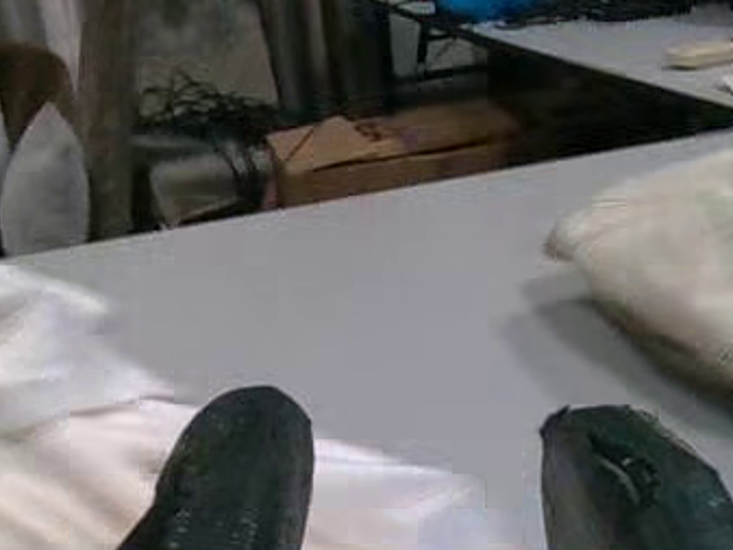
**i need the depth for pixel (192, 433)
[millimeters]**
88 mm from the camera.

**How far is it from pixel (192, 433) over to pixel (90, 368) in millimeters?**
I'd say 181 mm.

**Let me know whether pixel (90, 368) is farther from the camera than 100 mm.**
yes

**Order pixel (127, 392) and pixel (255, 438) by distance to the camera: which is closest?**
Pixel (255, 438) is closer.

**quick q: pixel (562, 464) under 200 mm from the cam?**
yes

